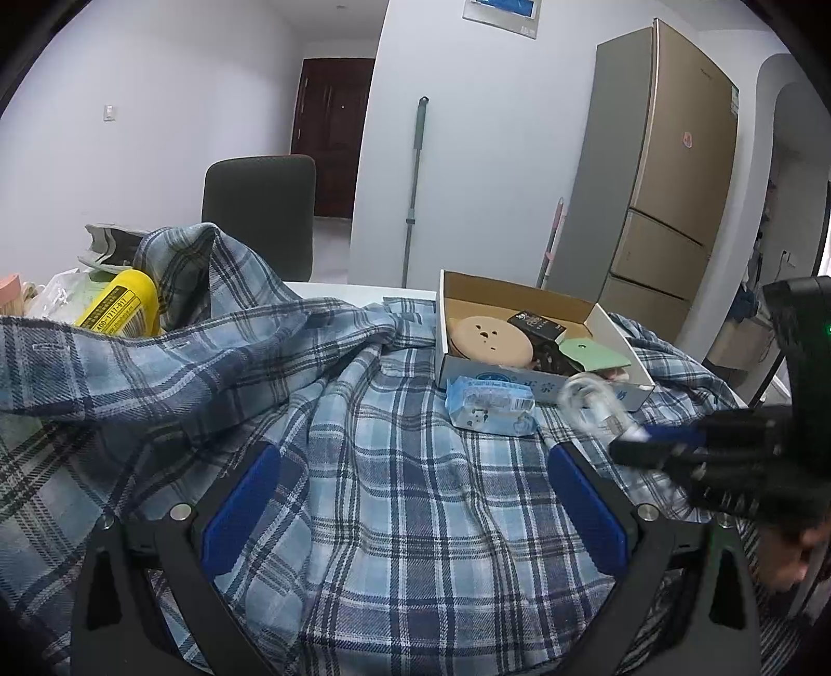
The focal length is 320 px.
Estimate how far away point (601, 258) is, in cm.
103.2
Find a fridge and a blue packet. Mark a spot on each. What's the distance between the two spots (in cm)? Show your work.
Fridge: pixel (642, 224), depth ~ 84.2 cm
Blue packet: pixel (492, 407), depth ~ 25.1 cm
Offset across the image ~ 87.7 cm
Depth offset = 84.2 - 25.1 = 59.1 cm
Straight-line distance = sqrt(offset across the image**2 + depth offset**2) = sqrt(87.7**2 + 59.1**2) = 105.8 cm
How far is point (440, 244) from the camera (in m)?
1.403
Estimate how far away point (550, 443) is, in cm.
24.9
